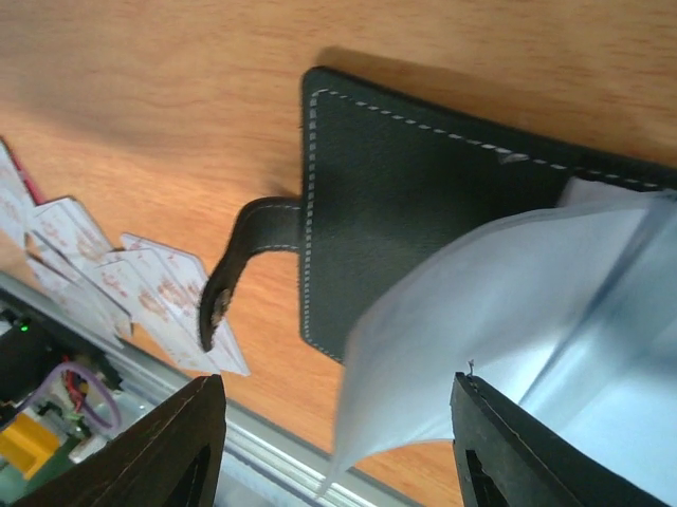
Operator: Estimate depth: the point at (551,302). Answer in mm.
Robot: 91 millimeters.
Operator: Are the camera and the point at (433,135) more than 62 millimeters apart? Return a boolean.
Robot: True
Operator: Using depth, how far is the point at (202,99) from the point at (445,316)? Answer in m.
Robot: 0.089 meters.
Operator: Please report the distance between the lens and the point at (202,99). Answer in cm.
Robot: 11.7 centimeters.
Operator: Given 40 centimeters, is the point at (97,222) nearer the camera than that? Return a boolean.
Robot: True
